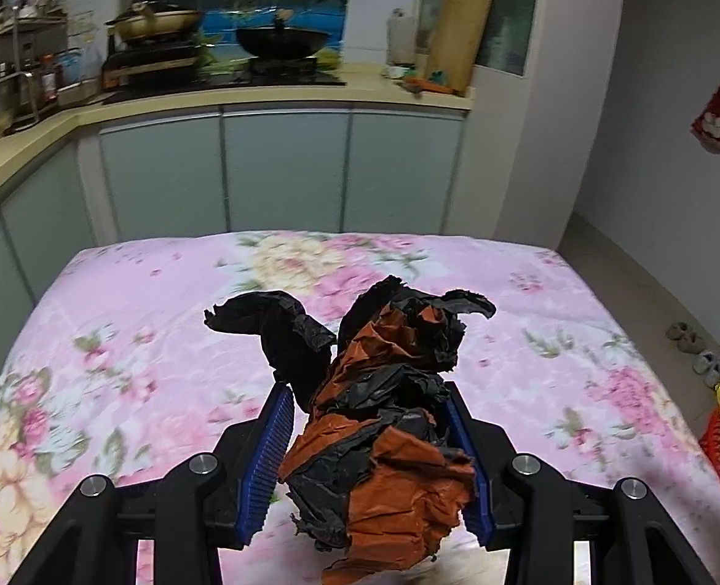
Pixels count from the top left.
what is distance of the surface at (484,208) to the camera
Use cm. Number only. 110.2
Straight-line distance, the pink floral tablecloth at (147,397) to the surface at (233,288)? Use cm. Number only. 13.8
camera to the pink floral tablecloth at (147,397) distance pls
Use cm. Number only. 24.8
